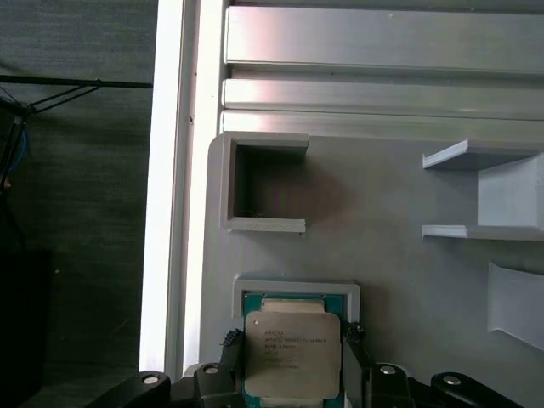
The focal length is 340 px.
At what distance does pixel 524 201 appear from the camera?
0.142 metres

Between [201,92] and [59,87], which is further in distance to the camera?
[59,87]

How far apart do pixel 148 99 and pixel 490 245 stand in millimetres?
1059

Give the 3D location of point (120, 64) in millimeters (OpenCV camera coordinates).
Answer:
(-473, -454, 1049)

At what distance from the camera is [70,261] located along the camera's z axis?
1.021m

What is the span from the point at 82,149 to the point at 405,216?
110.5 centimetres

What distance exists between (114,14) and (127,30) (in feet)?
0.219

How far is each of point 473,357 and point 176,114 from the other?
0.194 metres

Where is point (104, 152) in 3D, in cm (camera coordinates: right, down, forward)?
(-51.6, -17.4, 103.5)

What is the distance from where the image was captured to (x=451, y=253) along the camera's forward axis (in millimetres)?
165

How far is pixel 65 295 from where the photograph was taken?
3.331ft

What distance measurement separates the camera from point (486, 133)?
174mm

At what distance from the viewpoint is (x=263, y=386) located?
0.152 metres

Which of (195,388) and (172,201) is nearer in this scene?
(195,388)

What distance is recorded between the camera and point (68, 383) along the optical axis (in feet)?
3.289

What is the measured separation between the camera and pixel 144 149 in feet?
3.377

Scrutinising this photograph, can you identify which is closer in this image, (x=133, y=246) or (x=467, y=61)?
(x=467, y=61)

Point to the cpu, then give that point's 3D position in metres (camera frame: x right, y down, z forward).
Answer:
(291, 358), at (0.009, 0.067, 0.151)
